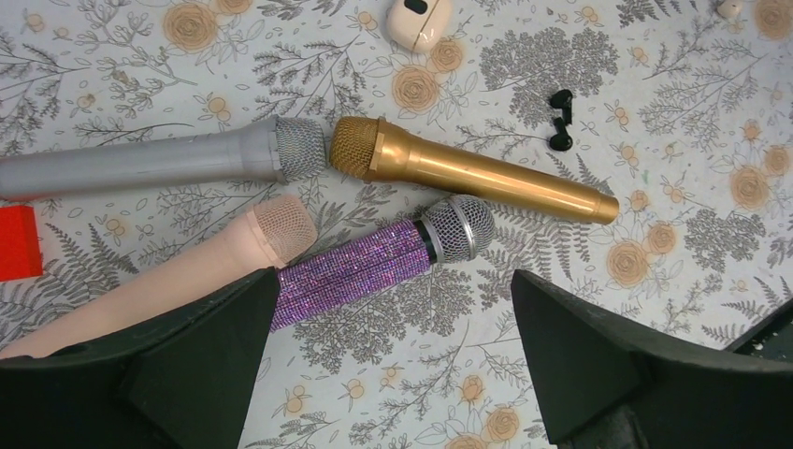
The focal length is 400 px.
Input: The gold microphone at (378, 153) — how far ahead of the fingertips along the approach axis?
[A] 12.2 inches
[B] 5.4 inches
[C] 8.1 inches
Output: B
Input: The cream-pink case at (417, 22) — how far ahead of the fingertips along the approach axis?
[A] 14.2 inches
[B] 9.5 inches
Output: B
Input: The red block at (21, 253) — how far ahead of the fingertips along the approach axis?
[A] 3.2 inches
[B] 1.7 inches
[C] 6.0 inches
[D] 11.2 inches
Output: A
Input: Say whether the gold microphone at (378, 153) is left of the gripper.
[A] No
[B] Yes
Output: B
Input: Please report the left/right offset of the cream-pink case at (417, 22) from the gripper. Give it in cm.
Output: 1.7 centimetres right
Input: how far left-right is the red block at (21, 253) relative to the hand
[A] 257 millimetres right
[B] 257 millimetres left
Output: B
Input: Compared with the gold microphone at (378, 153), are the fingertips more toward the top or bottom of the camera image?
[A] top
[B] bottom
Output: B
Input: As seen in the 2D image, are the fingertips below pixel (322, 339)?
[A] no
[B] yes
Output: A
